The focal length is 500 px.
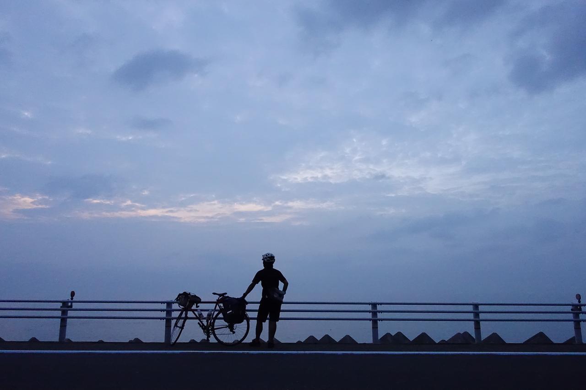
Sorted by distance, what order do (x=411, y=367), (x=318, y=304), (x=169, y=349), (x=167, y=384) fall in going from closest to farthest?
1. (x=167, y=384)
2. (x=411, y=367)
3. (x=169, y=349)
4. (x=318, y=304)

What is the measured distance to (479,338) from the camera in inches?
494

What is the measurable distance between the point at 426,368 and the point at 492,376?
3.40 ft

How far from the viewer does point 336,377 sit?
7324 mm

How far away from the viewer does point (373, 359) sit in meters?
9.11

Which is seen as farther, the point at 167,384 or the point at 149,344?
the point at 149,344

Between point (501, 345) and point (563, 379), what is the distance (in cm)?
489

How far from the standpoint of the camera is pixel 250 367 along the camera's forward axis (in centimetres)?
810

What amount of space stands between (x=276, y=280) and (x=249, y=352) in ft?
5.42

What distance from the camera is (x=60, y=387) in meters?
6.52

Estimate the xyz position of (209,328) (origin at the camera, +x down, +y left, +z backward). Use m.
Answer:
(2.94, 1.83, -11.06)

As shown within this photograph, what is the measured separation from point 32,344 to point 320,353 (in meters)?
6.48

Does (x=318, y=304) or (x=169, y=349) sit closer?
(x=169, y=349)

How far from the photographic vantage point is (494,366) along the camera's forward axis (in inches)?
328

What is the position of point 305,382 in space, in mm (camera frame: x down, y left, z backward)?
(2586, -173, -6902)

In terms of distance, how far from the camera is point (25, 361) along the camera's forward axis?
855cm

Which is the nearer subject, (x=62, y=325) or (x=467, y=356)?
(x=467, y=356)

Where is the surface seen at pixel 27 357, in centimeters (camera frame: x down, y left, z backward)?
(292, 475, -898)

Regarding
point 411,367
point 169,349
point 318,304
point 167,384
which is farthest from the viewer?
point 318,304

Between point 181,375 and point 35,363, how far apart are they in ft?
9.18

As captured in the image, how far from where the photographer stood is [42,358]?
8.87 meters

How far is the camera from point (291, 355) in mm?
9422

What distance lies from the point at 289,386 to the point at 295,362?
6.45 feet
